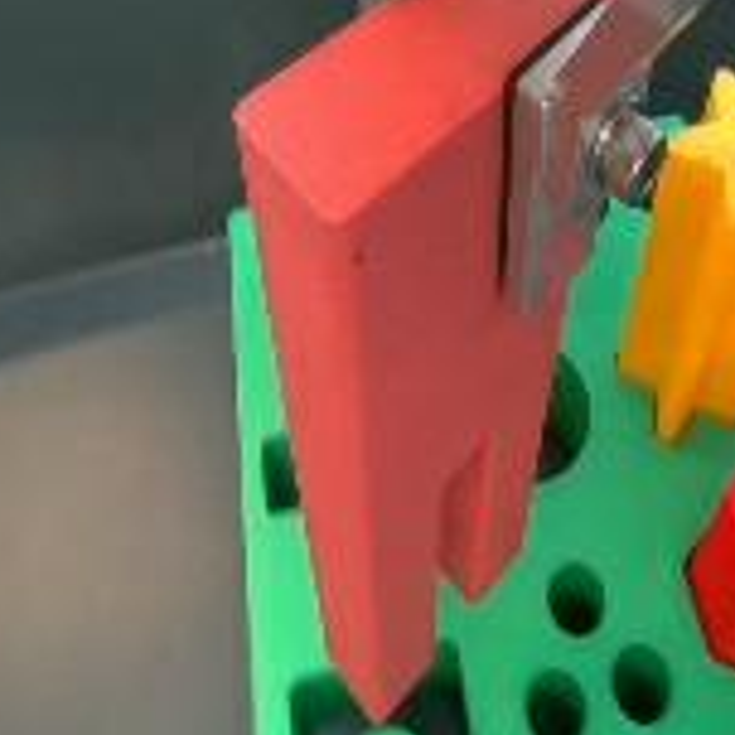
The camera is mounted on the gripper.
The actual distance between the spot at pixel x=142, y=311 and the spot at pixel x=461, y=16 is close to 320 millimeters.
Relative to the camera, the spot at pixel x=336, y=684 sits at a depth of 285 millimeters.
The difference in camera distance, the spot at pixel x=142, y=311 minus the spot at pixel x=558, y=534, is 127 millimeters.
